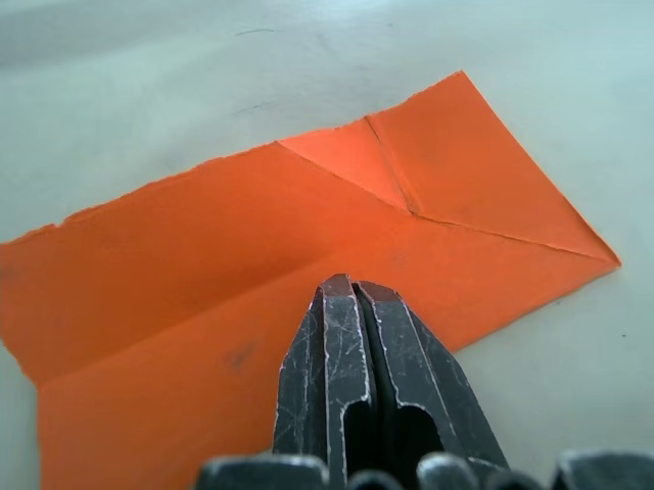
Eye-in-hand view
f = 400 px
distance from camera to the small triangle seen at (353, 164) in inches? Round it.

5 in

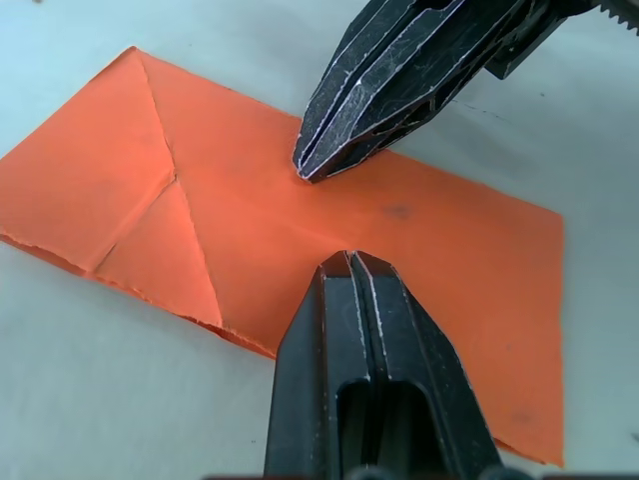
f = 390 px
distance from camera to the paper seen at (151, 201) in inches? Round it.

4 in

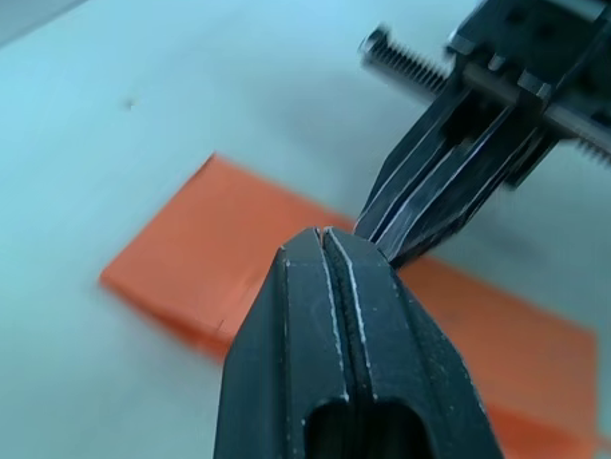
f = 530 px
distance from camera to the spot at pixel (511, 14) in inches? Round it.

7 in

